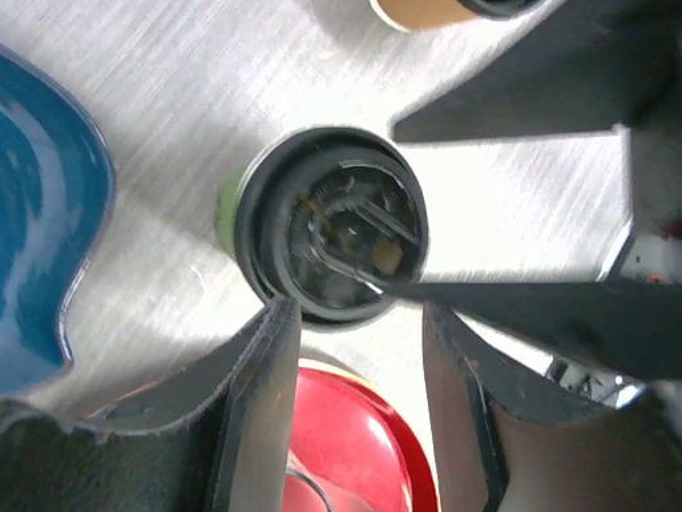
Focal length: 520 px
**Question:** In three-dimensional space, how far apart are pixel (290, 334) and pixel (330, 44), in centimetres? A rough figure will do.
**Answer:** 25

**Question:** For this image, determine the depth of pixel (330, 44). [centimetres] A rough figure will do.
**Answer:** 33

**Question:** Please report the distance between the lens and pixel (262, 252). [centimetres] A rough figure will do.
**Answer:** 20

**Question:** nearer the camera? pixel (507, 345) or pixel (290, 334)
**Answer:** pixel (290, 334)

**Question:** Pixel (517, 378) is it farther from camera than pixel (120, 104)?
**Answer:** No

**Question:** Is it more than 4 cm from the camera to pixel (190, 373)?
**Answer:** Yes

